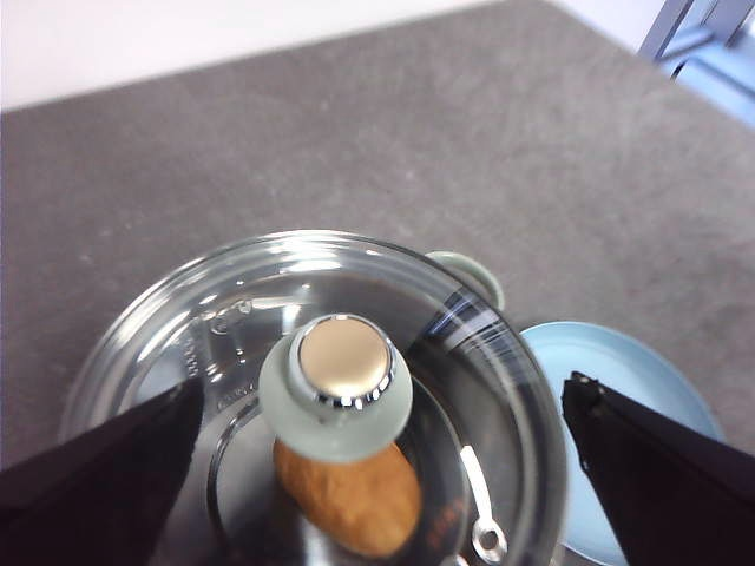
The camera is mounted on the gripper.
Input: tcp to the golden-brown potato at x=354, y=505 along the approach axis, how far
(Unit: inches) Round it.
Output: Roughly 4 in.
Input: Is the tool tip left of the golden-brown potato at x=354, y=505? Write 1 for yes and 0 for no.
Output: 0
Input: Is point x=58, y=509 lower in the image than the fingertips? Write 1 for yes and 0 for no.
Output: 1.
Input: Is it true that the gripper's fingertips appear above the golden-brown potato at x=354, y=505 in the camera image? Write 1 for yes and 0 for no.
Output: 1.
